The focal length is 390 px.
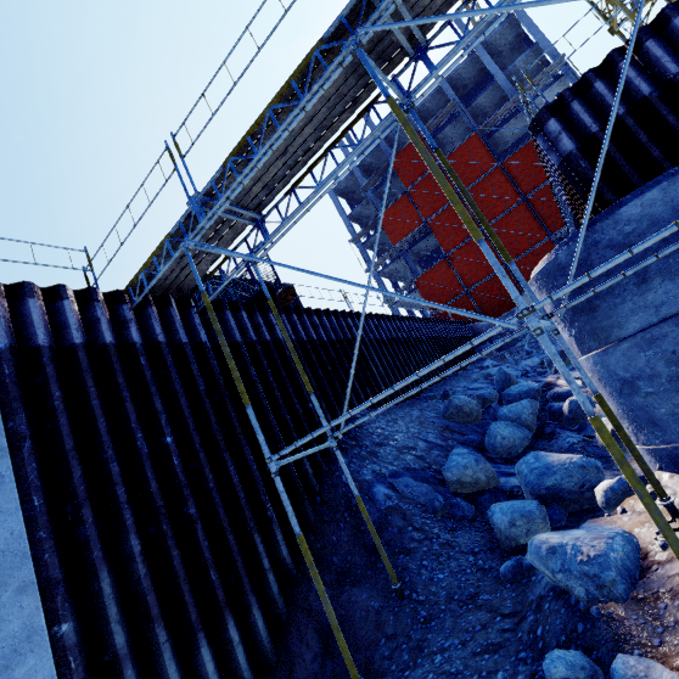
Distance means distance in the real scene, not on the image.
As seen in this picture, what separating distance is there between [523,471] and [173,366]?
6991 mm

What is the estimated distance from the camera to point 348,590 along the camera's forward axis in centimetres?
702

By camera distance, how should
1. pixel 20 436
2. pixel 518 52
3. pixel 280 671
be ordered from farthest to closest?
pixel 518 52 → pixel 280 671 → pixel 20 436

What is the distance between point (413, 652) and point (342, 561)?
269 centimetres

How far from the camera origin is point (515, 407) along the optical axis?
1106cm

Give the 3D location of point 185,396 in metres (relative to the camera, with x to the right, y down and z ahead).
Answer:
(-3.08, 1.14, 7.95)

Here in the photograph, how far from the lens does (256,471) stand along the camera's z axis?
318 inches

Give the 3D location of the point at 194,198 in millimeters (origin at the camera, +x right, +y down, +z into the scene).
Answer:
(-2434, -2359, 6665)

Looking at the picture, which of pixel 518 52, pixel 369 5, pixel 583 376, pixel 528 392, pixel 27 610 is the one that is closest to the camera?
pixel 27 610

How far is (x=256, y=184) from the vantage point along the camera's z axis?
23.1ft

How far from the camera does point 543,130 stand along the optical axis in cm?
867

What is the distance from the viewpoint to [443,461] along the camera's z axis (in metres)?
9.66

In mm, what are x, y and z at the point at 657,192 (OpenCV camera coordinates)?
(3992, -1838, 4733)

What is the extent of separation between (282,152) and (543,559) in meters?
6.85

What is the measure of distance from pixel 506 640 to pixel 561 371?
3.24 meters

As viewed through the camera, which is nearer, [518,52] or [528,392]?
[528,392]

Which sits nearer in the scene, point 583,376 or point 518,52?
point 583,376

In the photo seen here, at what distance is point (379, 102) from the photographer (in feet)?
20.6

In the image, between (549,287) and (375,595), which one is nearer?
(549,287)

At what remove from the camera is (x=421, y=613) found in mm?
5720

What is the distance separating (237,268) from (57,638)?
20.6 ft

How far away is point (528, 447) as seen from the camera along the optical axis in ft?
33.0

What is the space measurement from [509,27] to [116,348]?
45.3 meters
